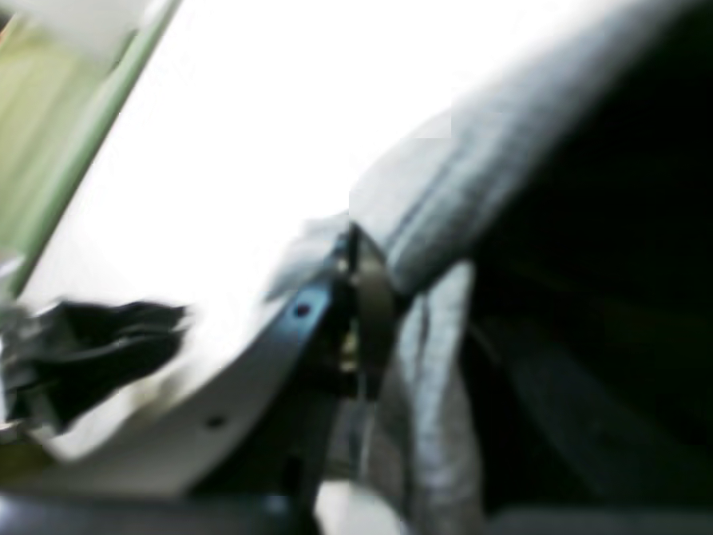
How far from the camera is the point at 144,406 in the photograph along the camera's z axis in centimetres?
39.8

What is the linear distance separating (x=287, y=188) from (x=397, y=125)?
0.364 feet

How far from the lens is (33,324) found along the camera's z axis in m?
0.31

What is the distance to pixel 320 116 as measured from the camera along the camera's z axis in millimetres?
401

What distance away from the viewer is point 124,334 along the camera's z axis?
337 millimetres

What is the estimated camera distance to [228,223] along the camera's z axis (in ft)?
1.38

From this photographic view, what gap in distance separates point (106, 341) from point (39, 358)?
0.129 feet

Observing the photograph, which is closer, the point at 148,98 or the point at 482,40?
the point at 482,40

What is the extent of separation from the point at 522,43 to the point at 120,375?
1.219ft

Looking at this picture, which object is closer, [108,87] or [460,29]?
[460,29]

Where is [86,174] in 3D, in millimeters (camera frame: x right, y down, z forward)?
(-353, -123, 617)

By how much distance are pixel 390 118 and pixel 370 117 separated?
0.02 meters

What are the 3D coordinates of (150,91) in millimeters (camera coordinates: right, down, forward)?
(-265, -229, 602)

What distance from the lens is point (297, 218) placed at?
1.221ft

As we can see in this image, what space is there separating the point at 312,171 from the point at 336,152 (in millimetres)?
27

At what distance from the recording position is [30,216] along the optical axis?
0.61 meters

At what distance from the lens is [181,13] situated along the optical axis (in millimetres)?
632

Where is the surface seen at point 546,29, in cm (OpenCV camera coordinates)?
(13.5, -16.9, 29.9)

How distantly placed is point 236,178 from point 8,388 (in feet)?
0.78

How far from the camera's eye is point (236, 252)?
399 millimetres
